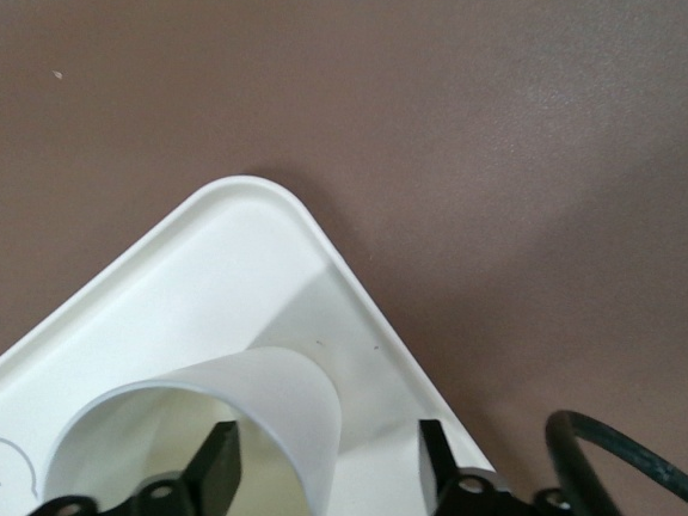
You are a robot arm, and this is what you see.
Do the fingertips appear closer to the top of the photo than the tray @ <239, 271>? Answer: no
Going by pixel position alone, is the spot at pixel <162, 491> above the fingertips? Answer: no
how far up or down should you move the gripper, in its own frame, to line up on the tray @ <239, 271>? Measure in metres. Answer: 0.056 up
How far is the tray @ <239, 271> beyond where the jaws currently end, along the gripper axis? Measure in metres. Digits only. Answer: 0.036
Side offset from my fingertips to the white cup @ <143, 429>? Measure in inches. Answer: 2.5 to the left
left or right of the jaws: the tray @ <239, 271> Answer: left
